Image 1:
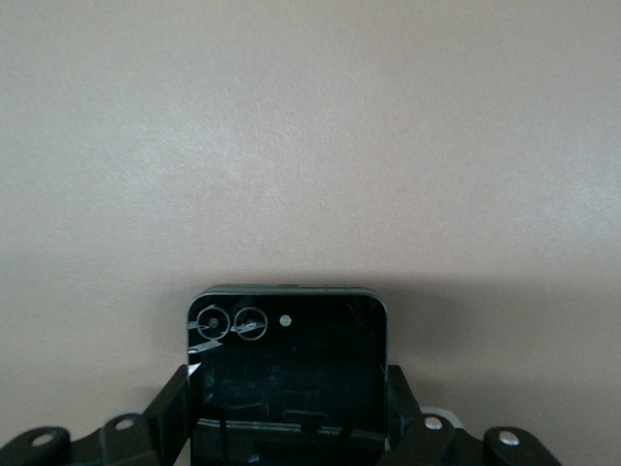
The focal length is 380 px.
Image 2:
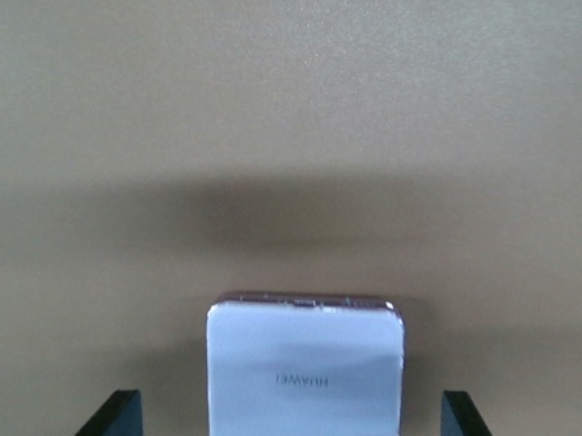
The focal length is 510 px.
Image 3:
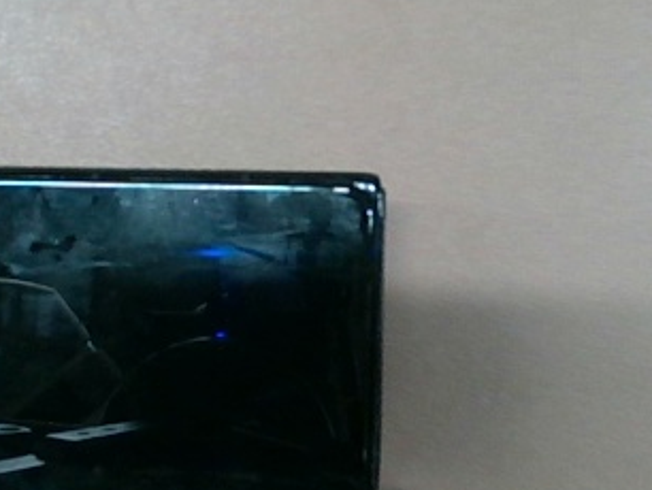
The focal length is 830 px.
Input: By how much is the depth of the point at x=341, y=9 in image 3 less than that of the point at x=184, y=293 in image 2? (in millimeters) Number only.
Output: 47
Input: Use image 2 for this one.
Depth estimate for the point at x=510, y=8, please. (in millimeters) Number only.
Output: 174
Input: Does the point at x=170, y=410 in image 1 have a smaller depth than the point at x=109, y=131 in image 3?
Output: Yes
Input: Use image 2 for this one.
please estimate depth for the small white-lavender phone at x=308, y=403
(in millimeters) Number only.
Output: 193
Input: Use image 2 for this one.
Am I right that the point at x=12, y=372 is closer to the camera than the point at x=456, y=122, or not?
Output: No
